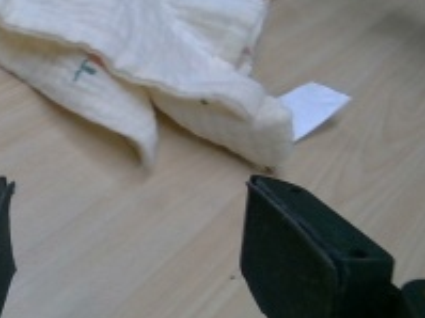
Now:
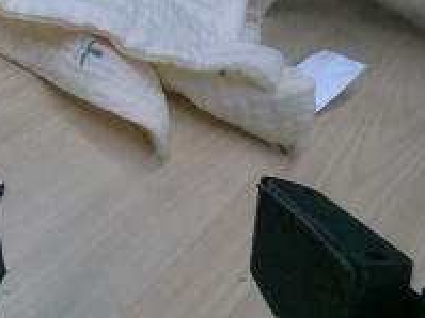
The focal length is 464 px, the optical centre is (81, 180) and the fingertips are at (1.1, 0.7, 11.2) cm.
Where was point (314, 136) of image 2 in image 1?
[298, 159]
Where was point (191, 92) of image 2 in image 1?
[176, 114]
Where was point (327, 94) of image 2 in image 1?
[308, 125]
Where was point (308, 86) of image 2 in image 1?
[285, 118]
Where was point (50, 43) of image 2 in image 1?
[46, 58]
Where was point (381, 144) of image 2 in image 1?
[361, 169]
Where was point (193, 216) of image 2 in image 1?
[179, 225]
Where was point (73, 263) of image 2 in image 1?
[67, 262]
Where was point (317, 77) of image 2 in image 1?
[298, 109]
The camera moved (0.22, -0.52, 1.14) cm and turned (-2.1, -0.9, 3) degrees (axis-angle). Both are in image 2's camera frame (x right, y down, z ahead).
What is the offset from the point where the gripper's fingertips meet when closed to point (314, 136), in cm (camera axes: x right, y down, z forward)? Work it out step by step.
Match in image 1: (298, 159)
Lens distortion: small
Without the rotation = (298, 159) rotated by (2.1, 0.9, -3) degrees = (306, 130)
Shift in x = 306 - 314 = -8 px, too small to triangulate
Depth by eye ≈ 23.4 cm
Right of the camera ≈ 11.9 cm
Down from the camera ≈ -2.3 cm
From the fingertips = (right, down, depth) - fingertips = (11.9, -2.3, 23.4) - (1.1, 0.7, 11.2) = (10.8, -3.0, 12.2) cm
If I closed now, would that point be between the fingertips? no
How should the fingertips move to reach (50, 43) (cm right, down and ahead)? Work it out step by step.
Match in image 1: (46, 58)
Lens distortion: small
Without the rotation = (46, 58) rotated by (2.1, 0.9, -3) degrees = (46, 42)
Shift in x = 46 - 50 = -4 px, too small to triangulate
Depth by eye ≈ 21.2 cm
Right of the camera = (x - centre x) * depth / focal length = (50 - 81) * 21.2 / 464 = -1.4 cm
Down from the camera = (y - centre y) * depth / focal length = (43 - 180) * 21.2 / 464 = -6.3 cm
From the fingertips = (right, down, depth) - fingertips = (-1.4, -6.3, 21.2) - (1.1, 0.7, 11.2) = (-2.5, -7.0, 10.0) cm
If I closed now, would that point be between the fingertips? no
